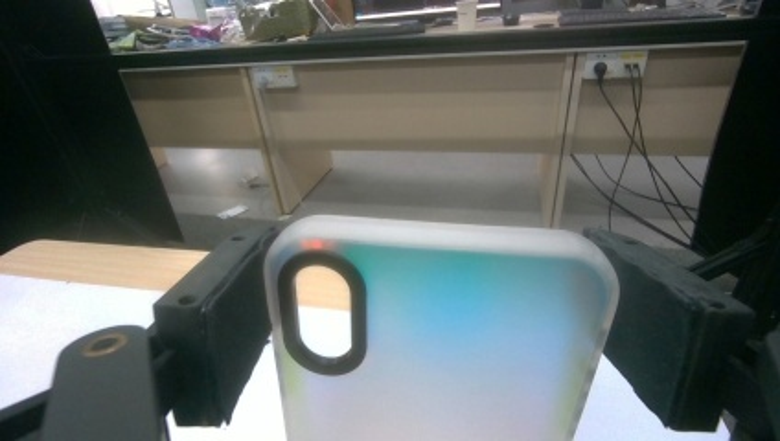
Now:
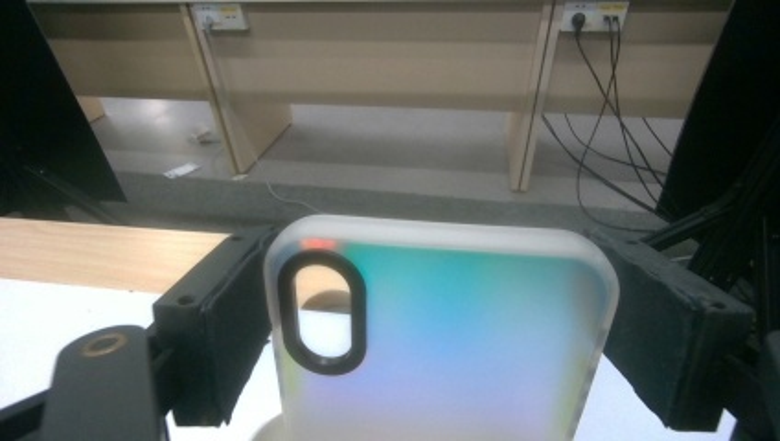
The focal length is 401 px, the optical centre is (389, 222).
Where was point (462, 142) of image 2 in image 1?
[494, 183]
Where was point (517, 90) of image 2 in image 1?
[545, 134]
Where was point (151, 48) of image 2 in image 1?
[214, 105]
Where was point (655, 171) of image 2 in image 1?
[686, 208]
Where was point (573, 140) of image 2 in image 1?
[604, 179]
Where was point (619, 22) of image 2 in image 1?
[639, 69]
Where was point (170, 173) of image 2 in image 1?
[222, 214]
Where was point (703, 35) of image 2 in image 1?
[720, 78]
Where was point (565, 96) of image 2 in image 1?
[592, 138]
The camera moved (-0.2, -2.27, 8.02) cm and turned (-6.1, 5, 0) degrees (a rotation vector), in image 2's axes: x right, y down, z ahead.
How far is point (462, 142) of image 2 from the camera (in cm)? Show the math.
In image 1: (494, 183)
Lens distortion: small
Corrected for the turn = (494, 183) rotated by (6.1, -5, 0) degrees = (459, 140)
Disparity in x = 459 - 462 = -3 px, too small to triangulate
Estimated depth: about 195.5 cm
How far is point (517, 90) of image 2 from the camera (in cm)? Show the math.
In image 1: (545, 134)
Lens distortion: small
Corrected for the turn = (545, 134) rotated by (6.1, -5, 0) degrees = (510, 91)
Disparity in x = 510 - 517 = -7 px, too small to triangulate
Estimated depth: about 139.9 cm
